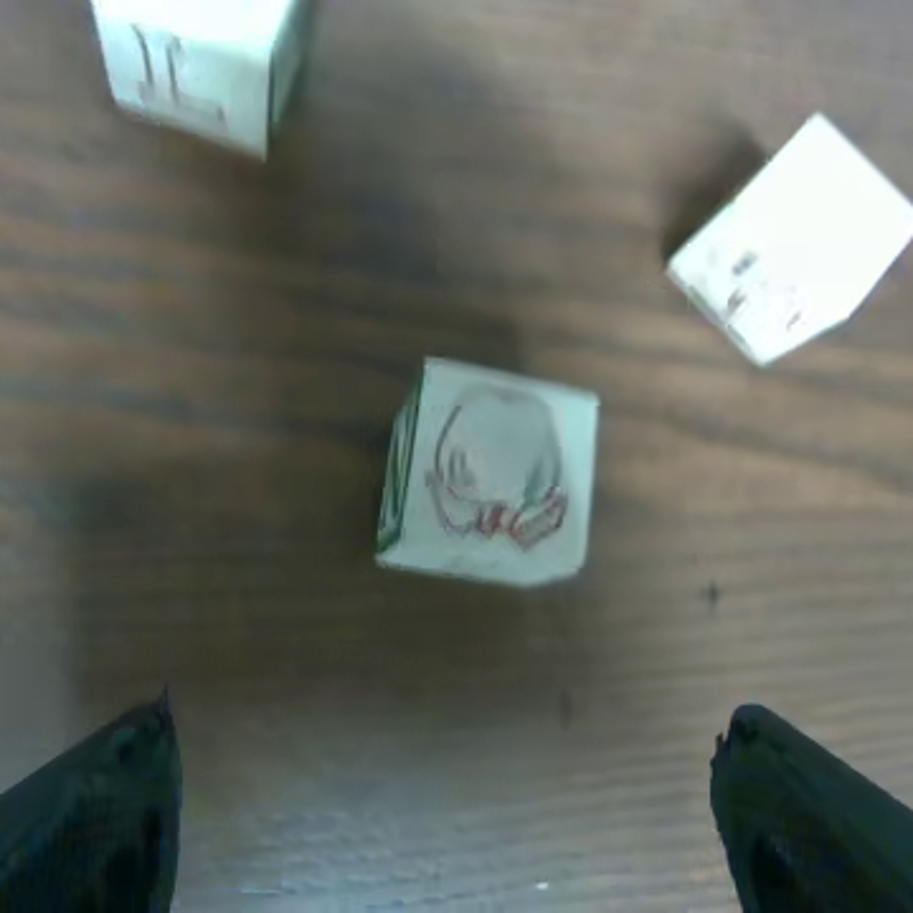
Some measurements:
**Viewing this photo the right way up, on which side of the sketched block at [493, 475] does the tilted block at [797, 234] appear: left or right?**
Right.

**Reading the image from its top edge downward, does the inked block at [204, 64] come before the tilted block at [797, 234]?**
Yes.

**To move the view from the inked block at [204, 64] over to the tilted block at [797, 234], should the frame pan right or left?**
Right.

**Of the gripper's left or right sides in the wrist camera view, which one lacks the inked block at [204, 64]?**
Right.

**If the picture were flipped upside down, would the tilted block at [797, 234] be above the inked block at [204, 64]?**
Yes.

